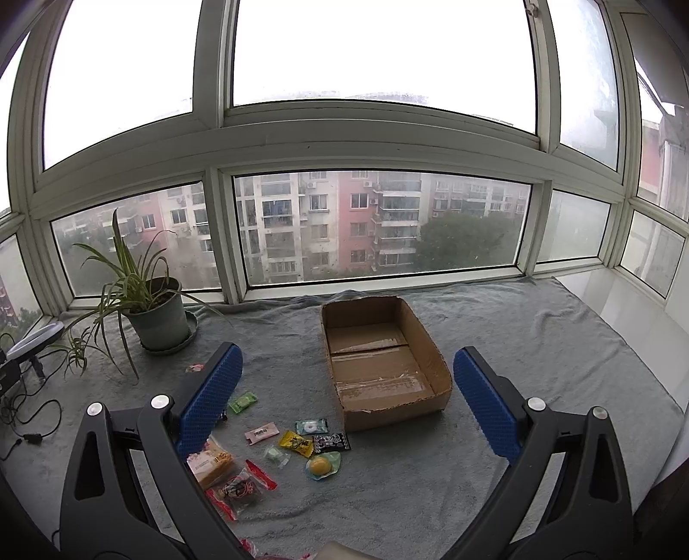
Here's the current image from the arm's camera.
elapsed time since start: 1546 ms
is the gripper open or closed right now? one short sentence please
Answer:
the gripper is open.
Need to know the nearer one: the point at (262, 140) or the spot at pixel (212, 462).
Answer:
the spot at pixel (212, 462)
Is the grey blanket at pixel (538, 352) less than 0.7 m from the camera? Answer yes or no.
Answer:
yes
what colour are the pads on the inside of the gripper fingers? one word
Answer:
blue
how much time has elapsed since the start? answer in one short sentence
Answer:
1546 ms have elapsed since the start.
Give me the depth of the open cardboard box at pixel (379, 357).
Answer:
0.474 m
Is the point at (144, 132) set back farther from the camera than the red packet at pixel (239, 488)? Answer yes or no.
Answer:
yes
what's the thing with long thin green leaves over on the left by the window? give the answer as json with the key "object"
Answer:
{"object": "potted plant"}
